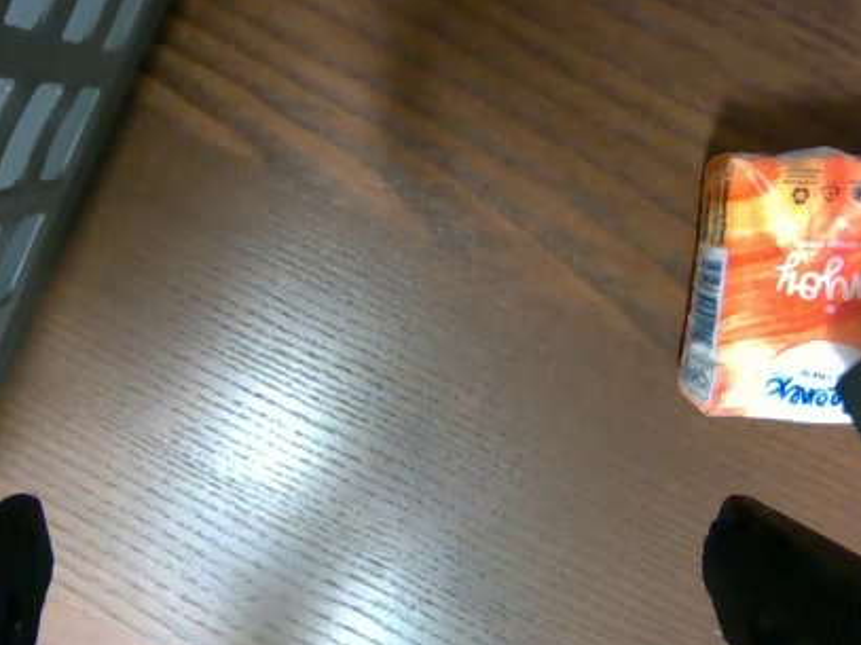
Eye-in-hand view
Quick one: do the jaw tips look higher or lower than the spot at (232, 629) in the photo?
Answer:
higher
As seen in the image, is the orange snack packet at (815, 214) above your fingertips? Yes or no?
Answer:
yes
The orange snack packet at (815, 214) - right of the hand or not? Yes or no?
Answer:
yes
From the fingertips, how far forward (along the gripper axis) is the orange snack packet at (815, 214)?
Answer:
10.3 cm
